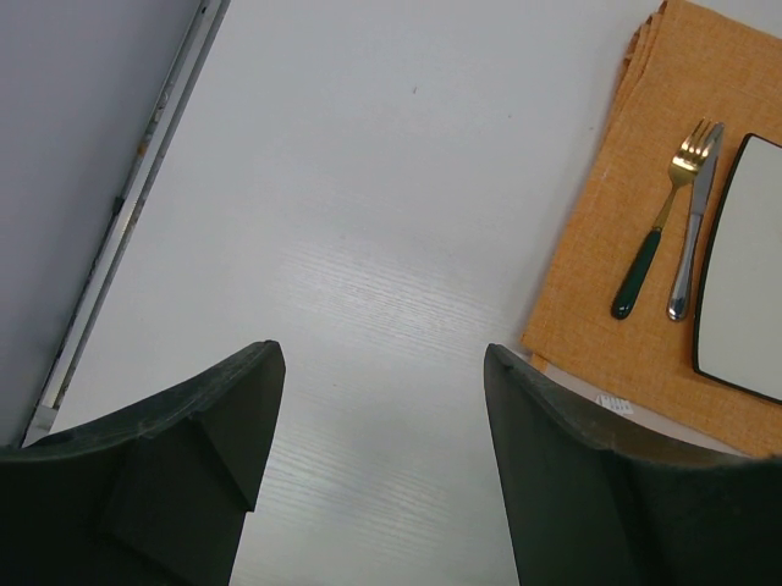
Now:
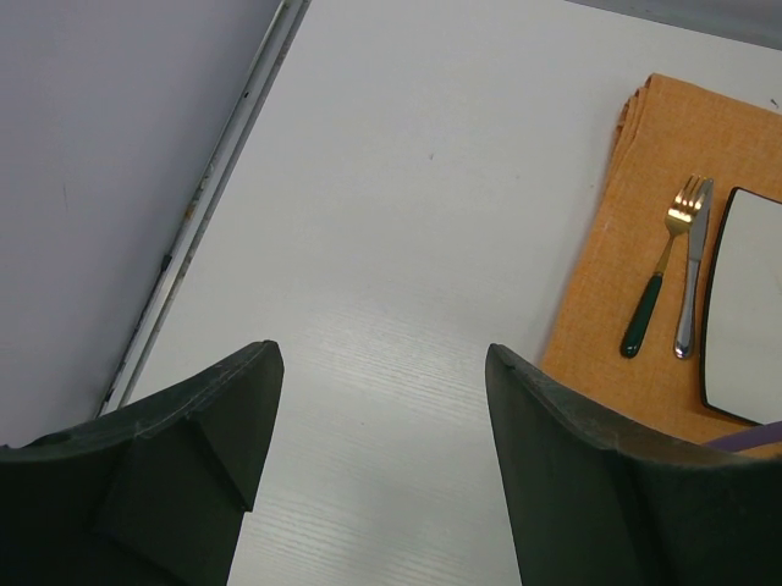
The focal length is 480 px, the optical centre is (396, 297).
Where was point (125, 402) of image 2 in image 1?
[78, 361]
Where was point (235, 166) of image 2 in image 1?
[191, 96]
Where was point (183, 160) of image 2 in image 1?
[131, 87]
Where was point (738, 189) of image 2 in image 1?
[752, 136]
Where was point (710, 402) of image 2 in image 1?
[701, 368]
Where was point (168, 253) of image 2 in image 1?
[119, 195]
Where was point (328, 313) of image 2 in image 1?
[297, 265]
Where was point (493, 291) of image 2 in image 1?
[478, 244]
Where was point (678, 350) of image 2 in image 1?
[672, 312]
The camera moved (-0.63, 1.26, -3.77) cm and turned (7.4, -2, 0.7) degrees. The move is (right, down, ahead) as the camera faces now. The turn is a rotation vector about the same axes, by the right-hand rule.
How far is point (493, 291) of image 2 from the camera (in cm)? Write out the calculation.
Match in image 1: (478, 244)
Lens distortion: small
With the camera's turn undone = (478, 244) rotated by (-7.4, 2, -0.7) degrees = (495, 305)
Shift in y = 305 - 291 = 14 px
Pixels from centre = 305 - 297 = 8 px
Depth = (focal length * move down - pixels from centre * move ahead) / shift = (480 * 1.26 - 8 * (-3.77)) / 14 = (604.8 - (-30.16)) / 14 = 634.96 / 14 = 45.4 cm
